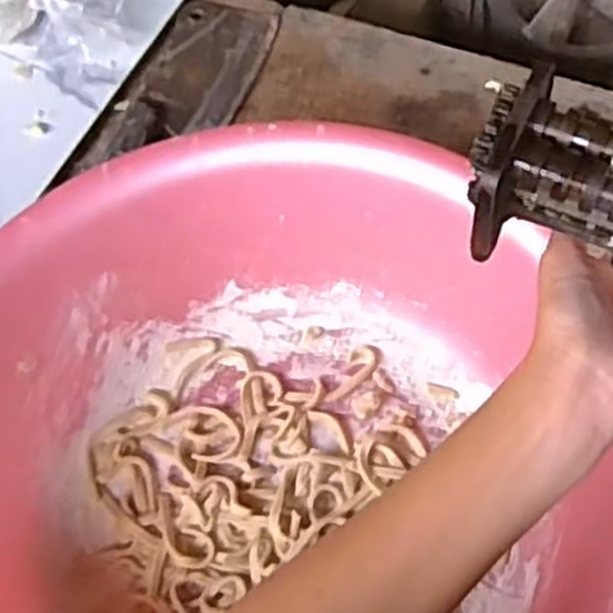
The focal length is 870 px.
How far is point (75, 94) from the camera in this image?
0.738m

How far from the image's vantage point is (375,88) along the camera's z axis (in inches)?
27.79

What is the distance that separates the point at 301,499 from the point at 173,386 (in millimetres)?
124

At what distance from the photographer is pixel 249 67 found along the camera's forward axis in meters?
0.736

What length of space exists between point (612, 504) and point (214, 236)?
0.297m

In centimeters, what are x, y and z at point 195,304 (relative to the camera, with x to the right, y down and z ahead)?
(-7.3, 0.0, 59.6)

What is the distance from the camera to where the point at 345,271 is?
0.580 metres

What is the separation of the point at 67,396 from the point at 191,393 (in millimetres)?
77

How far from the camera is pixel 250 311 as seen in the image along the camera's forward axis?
0.601 m

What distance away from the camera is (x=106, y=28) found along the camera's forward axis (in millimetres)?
743

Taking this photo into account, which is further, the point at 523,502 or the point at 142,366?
the point at 142,366

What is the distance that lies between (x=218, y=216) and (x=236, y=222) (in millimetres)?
12

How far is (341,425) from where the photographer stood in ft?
1.814

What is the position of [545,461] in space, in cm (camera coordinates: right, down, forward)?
(9.3, 6.1, 32.7)

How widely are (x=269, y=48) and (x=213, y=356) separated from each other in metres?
0.288

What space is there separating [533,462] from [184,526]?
0.266 metres

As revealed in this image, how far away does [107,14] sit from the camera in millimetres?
743

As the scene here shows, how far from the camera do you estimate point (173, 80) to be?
2.393 ft

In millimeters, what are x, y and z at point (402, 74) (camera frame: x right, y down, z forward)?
(79, -184, 709)
